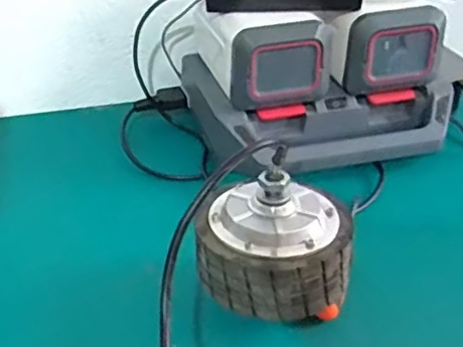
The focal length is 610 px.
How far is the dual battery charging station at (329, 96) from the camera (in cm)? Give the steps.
Edge pixels: (182, 87), (452, 86)
Real span ≈ 32.7 cm
Span in the image = sqrt((452 - 182)^2 + (87 - 86)^2) = 270 px
Distance = focal length * real span / span in the image = 610 * 32.7 / 270 = 73.9 cm
